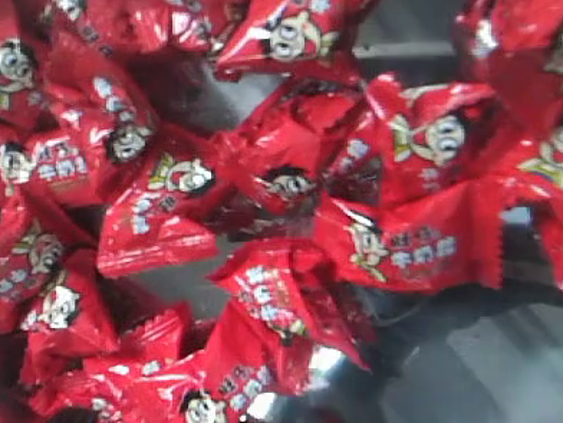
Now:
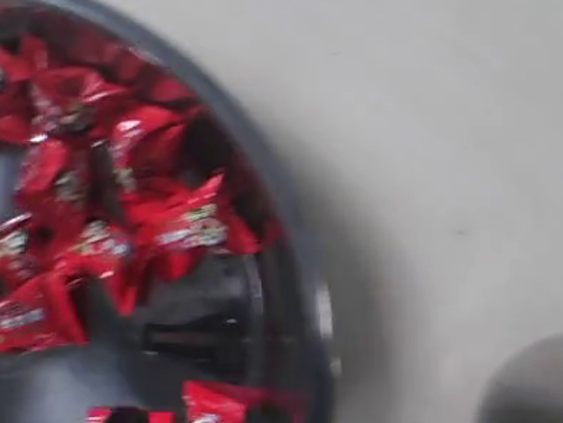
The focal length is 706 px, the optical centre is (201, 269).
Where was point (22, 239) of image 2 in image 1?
[454, 129]
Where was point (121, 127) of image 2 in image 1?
out of view
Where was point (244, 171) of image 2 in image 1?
out of view
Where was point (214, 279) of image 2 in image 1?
out of view
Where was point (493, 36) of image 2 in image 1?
out of view
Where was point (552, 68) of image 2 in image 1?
out of view
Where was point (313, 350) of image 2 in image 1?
out of view
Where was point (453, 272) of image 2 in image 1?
out of view
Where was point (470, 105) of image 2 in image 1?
out of view
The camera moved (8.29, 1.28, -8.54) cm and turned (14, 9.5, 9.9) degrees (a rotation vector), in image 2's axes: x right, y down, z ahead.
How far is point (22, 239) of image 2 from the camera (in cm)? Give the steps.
In image 1: (454, 129)
Lens distortion: small
Corrected for the turn = (454, 129) rotated by (-14, -9.5, -9.9) degrees = (313, 276)
Disparity in x = 313 − 22 = 291 px
Pixels from centre = 313 − 201 = 112 px
Depth = (focal length × move right − pixels from centre × move ahead) / disparity = (706 × 8.29 − 112 × (-8.54)) / 291 = (5852.74 − (-956.48)) / 291 = 6809.22 / 291 = 23.4 cm
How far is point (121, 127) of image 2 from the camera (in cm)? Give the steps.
In image 1: out of view, so can't triangulate
Depth by eye ≈ 24.0 cm
